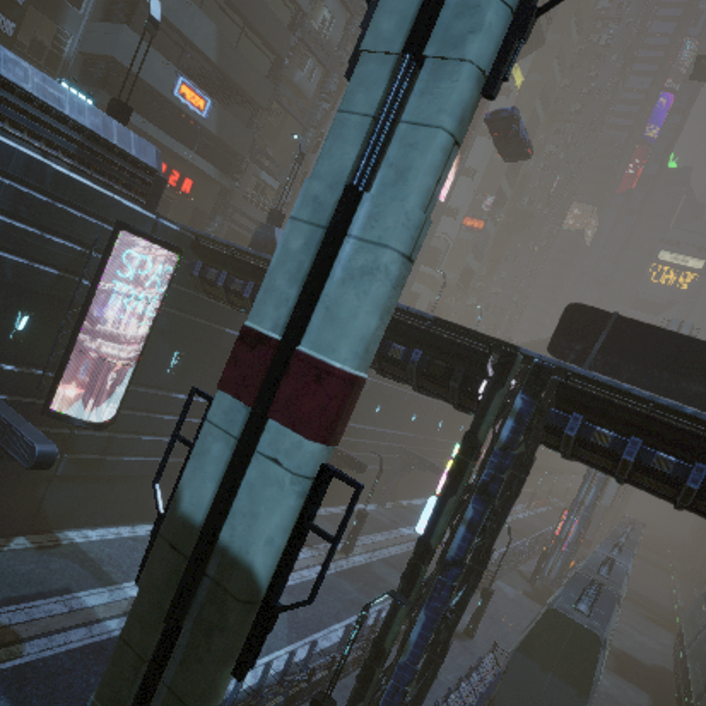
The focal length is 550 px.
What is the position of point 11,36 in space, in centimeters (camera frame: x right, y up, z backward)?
(-1383, 1274, -2321)

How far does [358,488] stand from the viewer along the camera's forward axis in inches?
293

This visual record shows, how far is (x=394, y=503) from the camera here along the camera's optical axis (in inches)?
1739

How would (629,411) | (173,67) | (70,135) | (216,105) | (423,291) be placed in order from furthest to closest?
(423,291), (216,105), (173,67), (70,135), (629,411)

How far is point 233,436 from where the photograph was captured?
27.1ft

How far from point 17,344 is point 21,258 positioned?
2.65 meters

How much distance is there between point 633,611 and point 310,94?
49.6 m

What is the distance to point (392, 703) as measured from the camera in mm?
13468

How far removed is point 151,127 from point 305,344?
968 inches

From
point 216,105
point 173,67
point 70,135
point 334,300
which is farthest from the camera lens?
point 216,105

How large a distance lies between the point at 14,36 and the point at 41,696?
81.0 feet

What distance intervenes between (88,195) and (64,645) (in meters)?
12.8

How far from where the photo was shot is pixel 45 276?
16558 millimetres

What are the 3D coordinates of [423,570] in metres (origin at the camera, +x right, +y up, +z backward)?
(1.82, -5.64, -13.82)

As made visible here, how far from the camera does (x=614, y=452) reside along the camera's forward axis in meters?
12.5

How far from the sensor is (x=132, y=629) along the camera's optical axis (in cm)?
857

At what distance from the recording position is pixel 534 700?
1861 centimetres

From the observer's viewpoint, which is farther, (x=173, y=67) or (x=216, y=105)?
(x=216, y=105)

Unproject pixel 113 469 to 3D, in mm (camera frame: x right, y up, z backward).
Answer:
(-9131, -4501, -20868)

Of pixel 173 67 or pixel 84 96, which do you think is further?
pixel 173 67

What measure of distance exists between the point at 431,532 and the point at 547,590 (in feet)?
96.7

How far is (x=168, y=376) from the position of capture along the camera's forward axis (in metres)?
21.8
